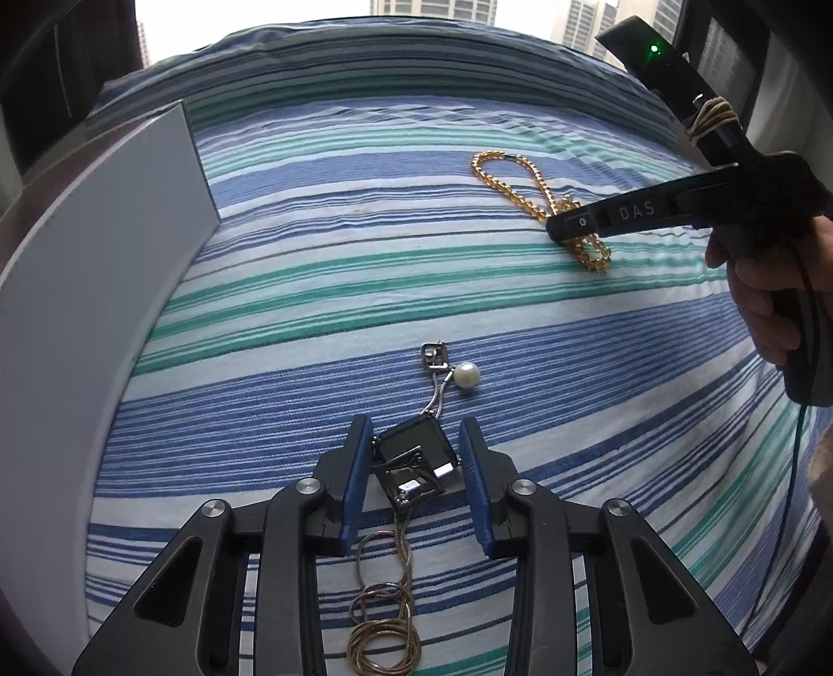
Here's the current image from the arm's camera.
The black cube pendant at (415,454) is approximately 3.0 centimeters in width.
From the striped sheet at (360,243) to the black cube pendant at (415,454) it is 12.8 centimeters.
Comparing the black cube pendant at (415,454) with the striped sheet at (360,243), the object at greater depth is the striped sheet.
